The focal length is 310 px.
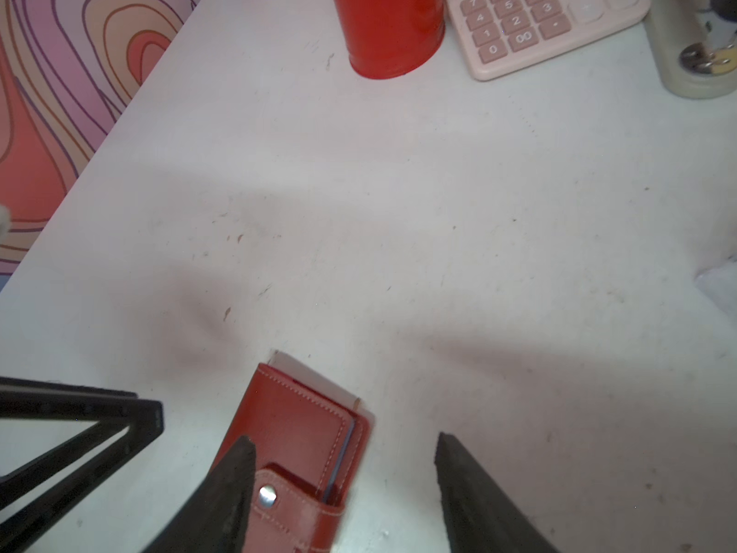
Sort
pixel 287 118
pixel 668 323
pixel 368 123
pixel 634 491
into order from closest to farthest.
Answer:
pixel 634 491
pixel 668 323
pixel 368 123
pixel 287 118

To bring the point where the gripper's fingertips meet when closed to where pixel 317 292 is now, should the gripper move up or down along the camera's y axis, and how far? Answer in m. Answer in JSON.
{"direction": "up", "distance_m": 0.039}

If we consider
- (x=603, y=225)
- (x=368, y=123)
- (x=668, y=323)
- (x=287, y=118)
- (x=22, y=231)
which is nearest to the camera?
(x=668, y=323)

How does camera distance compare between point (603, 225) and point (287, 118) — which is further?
point (287, 118)

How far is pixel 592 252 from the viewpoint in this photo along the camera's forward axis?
0.188 meters

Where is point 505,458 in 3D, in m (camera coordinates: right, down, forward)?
(0.066, 0.084, 0.159)

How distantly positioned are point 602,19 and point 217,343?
351 millimetres

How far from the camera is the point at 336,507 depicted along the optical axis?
0.517 ft

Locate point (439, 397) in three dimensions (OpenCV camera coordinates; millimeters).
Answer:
(38, 62, 175)

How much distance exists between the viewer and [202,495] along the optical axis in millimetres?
67

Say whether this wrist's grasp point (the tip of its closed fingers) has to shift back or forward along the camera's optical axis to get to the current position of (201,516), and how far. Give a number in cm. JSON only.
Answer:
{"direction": "back", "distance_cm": 3.3}

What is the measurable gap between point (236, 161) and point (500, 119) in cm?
23.8

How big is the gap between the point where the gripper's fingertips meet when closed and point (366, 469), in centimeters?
9.0

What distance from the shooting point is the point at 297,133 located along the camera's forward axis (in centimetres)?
29.1

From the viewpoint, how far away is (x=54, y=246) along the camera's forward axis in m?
0.328

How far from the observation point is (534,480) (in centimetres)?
15.4

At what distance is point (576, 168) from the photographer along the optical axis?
0.689 ft

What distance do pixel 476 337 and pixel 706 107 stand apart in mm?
190

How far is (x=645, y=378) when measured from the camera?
0.528 ft

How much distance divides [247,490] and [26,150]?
52.8 centimetres

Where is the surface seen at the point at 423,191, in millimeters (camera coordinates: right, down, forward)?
(39, -58, 231)

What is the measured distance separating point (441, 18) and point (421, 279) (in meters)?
0.222

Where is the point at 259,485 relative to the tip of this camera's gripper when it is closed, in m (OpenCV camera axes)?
(-0.049, 0.054, 0.067)

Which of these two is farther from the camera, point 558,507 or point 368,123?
point 368,123

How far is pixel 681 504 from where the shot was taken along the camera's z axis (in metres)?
0.142

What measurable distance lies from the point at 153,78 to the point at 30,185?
21.0 centimetres

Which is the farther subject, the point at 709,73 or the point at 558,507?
the point at 709,73
